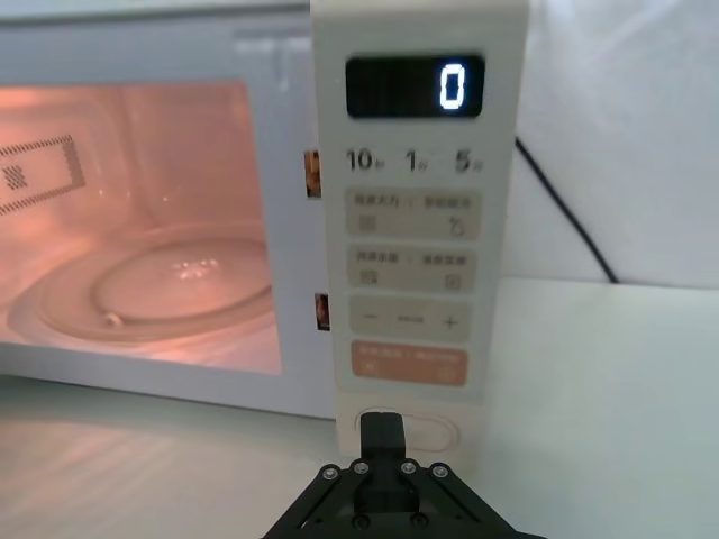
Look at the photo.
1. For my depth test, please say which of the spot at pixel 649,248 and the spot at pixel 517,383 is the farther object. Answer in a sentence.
The more distant is the spot at pixel 649,248.
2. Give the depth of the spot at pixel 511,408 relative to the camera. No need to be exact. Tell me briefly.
Roughly 0.27 m.
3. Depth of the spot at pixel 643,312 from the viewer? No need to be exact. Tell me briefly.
Depth: 0.35 m.
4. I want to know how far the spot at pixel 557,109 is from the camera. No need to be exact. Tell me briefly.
Estimated at 0.33 m.
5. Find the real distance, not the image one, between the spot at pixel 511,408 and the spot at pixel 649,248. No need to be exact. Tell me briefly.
Roughly 0.21 m.
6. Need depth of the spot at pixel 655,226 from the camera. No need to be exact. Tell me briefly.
0.36 m or so.
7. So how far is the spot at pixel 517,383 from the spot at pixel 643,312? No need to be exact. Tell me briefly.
~0.15 m
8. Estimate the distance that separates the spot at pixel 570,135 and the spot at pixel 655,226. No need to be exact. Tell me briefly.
Roughly 0.11 m in a straight line.
